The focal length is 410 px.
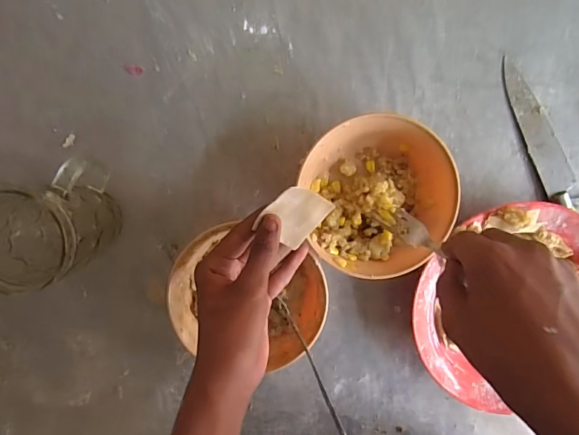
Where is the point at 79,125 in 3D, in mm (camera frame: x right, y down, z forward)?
(-204, -89, 402)

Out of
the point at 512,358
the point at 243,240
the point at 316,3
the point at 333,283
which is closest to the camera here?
the point at 512,358

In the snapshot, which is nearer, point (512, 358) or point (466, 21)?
point (512, 358)

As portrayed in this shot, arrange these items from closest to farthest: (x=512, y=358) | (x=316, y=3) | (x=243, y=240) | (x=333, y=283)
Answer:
(x=512, y=358)
(x=243, y=240)
(x=316, y=3)
(x=333, y=283)

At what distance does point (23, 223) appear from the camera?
0.356 meters

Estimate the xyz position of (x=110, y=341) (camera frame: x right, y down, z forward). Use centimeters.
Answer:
(-18.7, 13.0, 43.3)

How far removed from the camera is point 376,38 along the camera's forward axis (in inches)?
15.46

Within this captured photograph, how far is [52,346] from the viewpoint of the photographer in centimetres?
43.3

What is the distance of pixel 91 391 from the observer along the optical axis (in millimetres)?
441

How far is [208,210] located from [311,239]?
0.111 m

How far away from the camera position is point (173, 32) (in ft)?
1.276

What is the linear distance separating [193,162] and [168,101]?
6.3 centimetres

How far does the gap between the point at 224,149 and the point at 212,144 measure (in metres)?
0.013

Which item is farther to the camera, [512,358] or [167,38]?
[167,38]

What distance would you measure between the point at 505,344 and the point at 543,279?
0.042m

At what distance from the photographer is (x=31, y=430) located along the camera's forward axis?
445 mm

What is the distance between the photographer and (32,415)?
0.441 m

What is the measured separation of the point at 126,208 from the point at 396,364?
326 millimetres

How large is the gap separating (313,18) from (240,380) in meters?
0.322

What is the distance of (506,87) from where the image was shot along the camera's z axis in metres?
0.404

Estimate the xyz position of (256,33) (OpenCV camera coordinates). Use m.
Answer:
(-0.032, -0.174, 0.393)

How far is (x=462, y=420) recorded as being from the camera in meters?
0.458

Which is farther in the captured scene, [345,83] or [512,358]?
[345,83]
